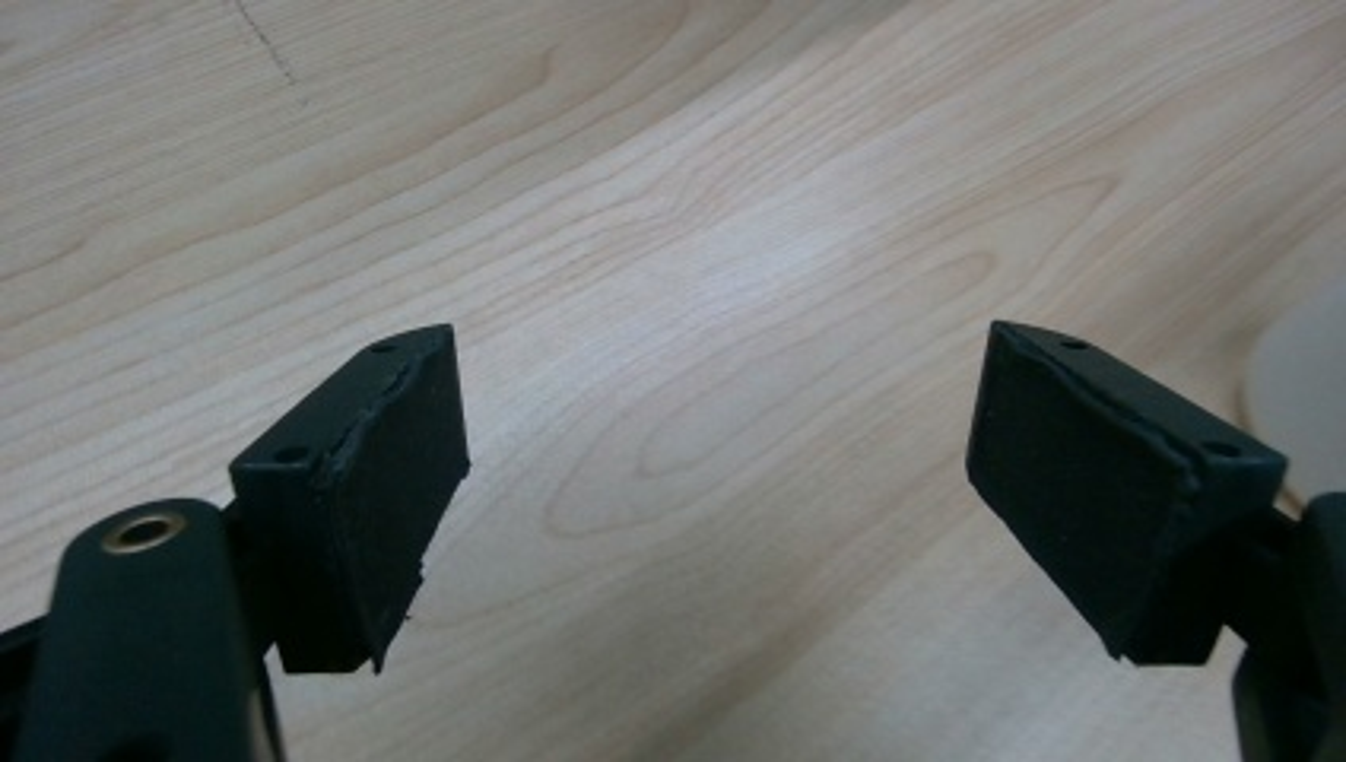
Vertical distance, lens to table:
13.4cm
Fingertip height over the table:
3.6cm
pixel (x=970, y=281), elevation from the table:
0.0cm
